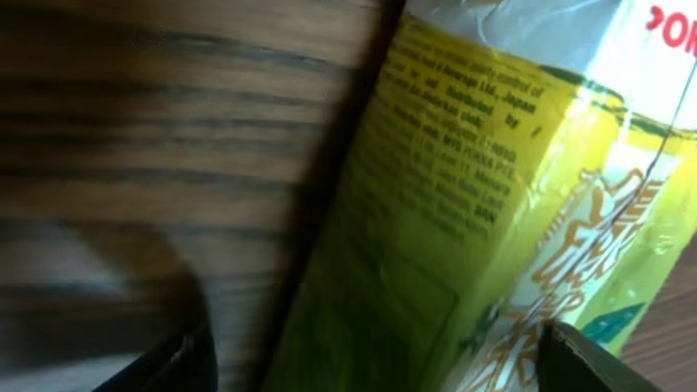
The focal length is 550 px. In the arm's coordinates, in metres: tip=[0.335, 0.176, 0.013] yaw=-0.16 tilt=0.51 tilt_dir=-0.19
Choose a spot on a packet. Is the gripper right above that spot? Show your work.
Packet: at (598, 52)
Spot straight below the gripper: (374, 352)
Error right in the picture ≈ 0.019 m
Error up in the picture ≈ 0.056 m
Picture right, in the arm's axes = (cos(yaw), sin(yaw)) = (cos(-0.16), sin(-0.16)) = (0.987, -0.159)
Picture up, in the arm's axes = (-sin(yaw), cos(yaw)) = (0.159, 0.987)
Move = error right × picture right + error up × picture up = 0.019 × (0.987, -0.159) + 0.056 × (0.159, 0.987) = (0.028, 0.052) m
Target = tip + move = (0.335, 0.176) + (0.028, 0.052) = (0.363, 0.228) m
Length of the move = √(0.028² + 0.052²) = 0.059 m
Lined up (within 0.02 m)? 0.059 ≥ 0.02, so no
